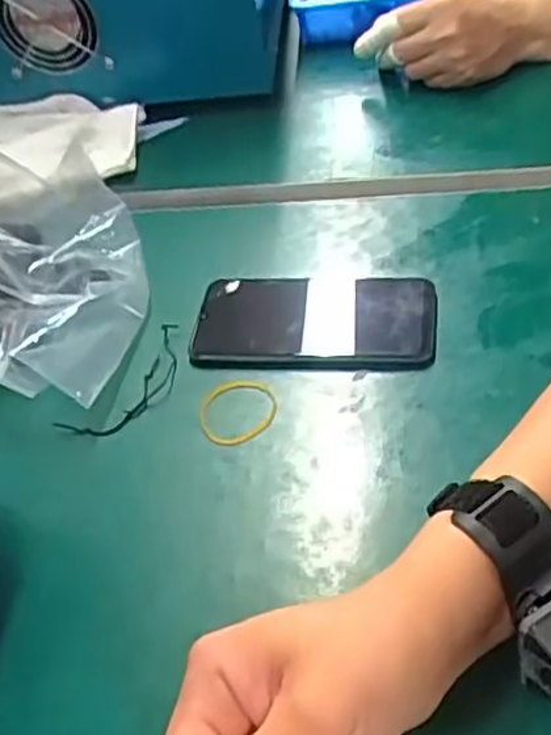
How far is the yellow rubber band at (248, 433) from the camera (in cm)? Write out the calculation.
Edges: (199, 413), (277, 413)
Actual size across the line of sight ≈ 4.7 cm
Size in pixels = 277 - 199 = 78 px
Focal length ≈ 770 px
Depth = focal length * actual size / size in pixels = 770 * 4.7 / 78 = 46.4 cm
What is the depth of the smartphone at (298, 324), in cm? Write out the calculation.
Edges: (194, 326), (436, 326)
Actual size across the line of sight ≈ 15.6 cm
Size in pixels = 436 - 194 = 242 px
Depth = focal length * actual size / size in pixels = 770 * 15.6 / 242 = 49.6 cm
